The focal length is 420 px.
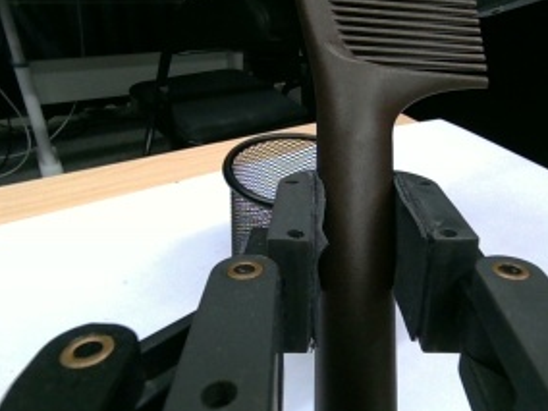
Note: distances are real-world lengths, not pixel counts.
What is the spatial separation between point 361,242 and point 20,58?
1576 mm

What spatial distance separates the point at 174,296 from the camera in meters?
0.299

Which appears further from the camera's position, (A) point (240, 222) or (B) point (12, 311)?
(B) point (12, 311)

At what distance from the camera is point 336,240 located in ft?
0.310

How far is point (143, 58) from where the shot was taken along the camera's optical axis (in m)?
1.610

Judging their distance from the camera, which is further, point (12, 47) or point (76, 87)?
point (76, 87)

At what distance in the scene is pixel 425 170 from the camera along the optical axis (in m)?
0.459

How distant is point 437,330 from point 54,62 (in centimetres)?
166.4

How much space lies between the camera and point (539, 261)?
33.4cm

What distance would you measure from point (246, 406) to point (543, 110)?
3.535 feet

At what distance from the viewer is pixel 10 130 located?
71.18 inches

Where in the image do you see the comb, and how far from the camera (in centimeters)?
[357,228], 9.3 centimeters

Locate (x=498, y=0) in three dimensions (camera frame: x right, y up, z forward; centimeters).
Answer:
(8.3, 7.6, 14.6)

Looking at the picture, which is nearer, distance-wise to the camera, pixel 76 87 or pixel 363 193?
pixel 363 193

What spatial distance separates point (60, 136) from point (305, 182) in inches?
78.09

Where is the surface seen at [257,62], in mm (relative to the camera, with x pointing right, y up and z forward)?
(-71, 672, 2002)

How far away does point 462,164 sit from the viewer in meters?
0.476

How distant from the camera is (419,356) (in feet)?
0.844
